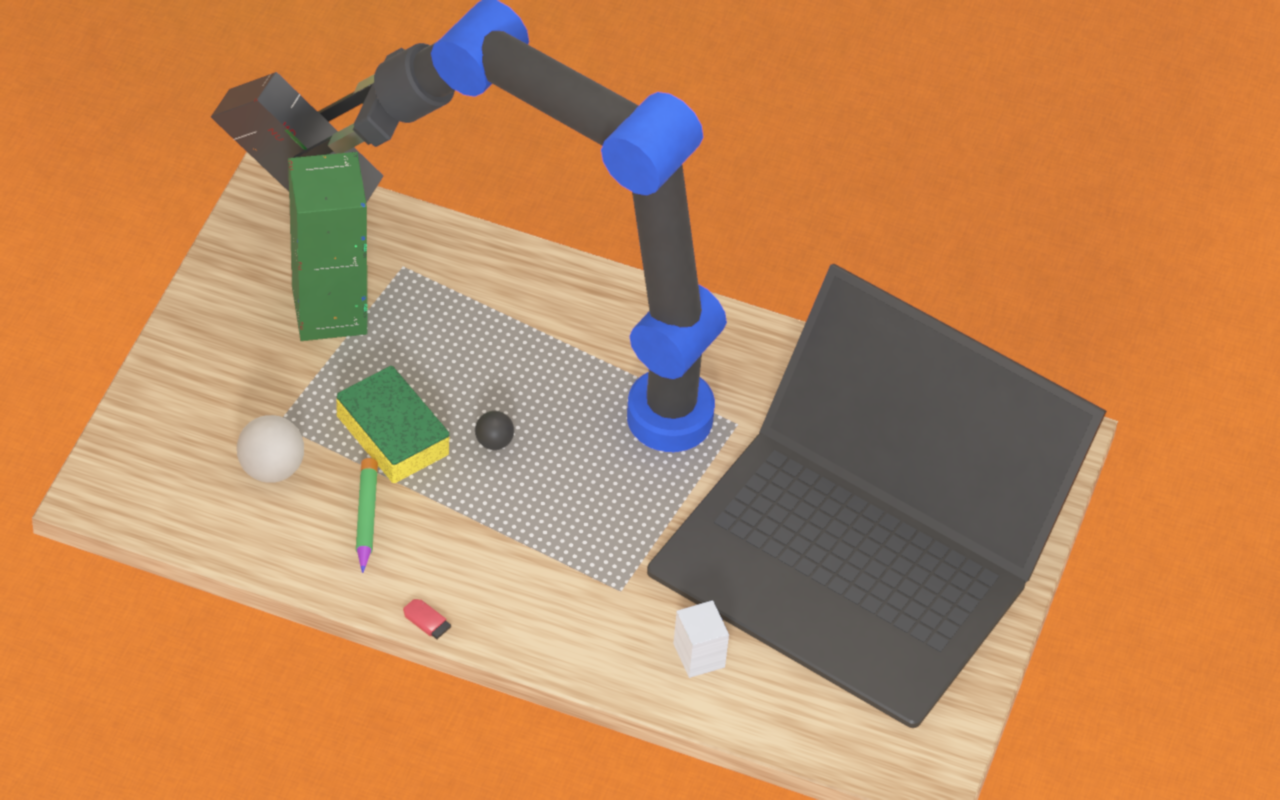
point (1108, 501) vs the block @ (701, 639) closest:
the block @ (701, 639)
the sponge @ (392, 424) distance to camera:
394 cm
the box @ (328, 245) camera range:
394 cm
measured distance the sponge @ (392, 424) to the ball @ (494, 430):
10 cm
